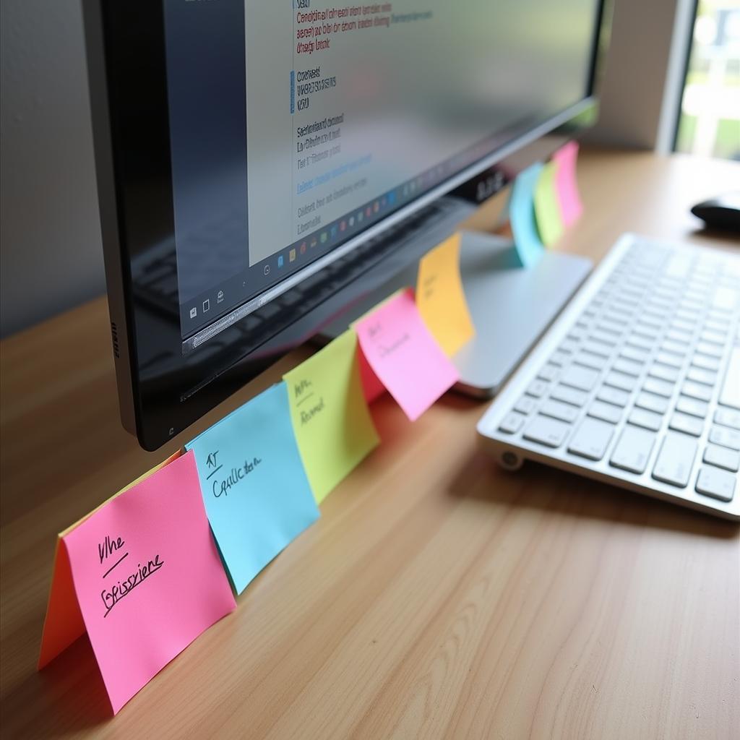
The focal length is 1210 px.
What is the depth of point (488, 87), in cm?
65.4
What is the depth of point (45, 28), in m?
0.605
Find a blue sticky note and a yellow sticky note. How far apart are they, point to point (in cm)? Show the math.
Blue sticky note: pixel (253, 483), depth ≈ 50.5 cm
Yellow sticky note: pixel (330, 413), depth ≈ 55.3 cm
Gap across the image ≈ 4.1 cm
Depth gap = 55.3 - 50.5 = 4.8 cm
Total distance = √(gap across the image² + depth gap²) = √(4.1² + 4.8²) = 6.3 cm
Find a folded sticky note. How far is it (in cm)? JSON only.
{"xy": [142, 579], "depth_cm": 45.8}
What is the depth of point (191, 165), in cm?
42.8
